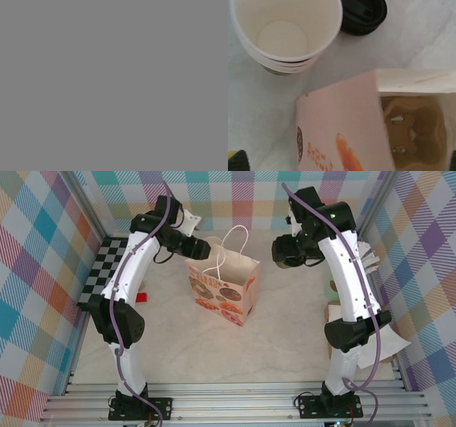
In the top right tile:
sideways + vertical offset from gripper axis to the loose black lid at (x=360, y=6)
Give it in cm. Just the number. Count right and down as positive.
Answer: 2.1, -0.5
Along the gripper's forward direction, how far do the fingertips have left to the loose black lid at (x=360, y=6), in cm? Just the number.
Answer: 30.5
